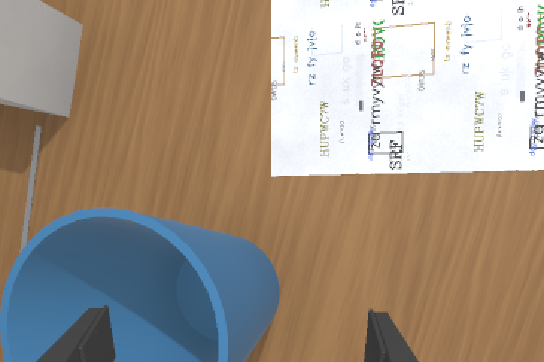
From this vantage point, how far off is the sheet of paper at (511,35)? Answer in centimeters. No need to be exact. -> Approximately 23 cm
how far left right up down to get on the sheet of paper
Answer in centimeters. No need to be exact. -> Right 11 cm, then up 6 cm
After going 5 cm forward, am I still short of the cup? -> Yes
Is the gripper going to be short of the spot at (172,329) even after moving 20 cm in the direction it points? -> No
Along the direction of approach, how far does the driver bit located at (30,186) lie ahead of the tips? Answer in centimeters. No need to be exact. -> Approximately 17 cm
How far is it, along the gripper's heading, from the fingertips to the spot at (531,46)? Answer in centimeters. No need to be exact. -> Approximately 14 cm
